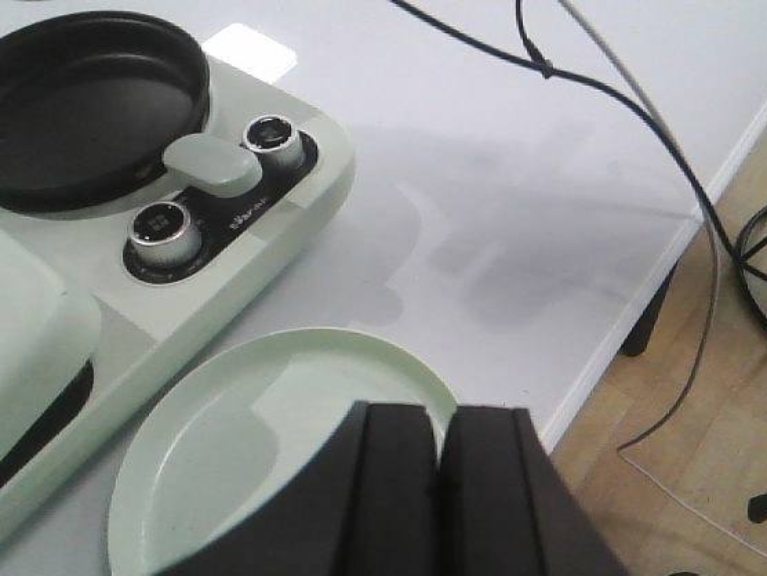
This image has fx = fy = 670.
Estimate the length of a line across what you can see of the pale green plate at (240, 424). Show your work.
True size ~ 16.9 cm
Edges: (112, 498), (418, 359)
Size in pixels = sqrt((418 - 112)**2 + (498 - 359)**2) = 336 px
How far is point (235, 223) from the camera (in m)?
0.386
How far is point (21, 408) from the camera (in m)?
0.286
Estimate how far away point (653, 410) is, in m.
1.246
